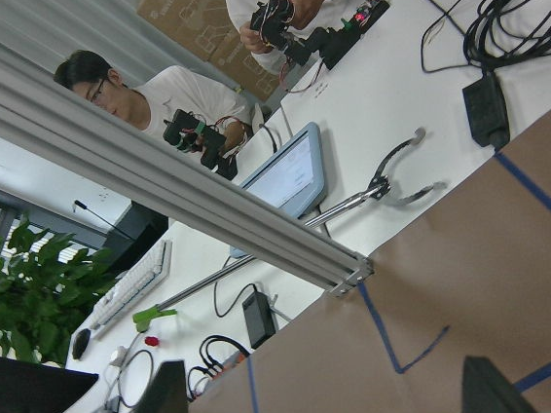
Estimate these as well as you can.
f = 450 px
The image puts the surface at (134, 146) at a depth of 0.428 m.
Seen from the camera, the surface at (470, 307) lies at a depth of 0.483 m.
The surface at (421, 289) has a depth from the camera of 0.538 m.
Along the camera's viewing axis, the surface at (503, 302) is 0.458 m out.
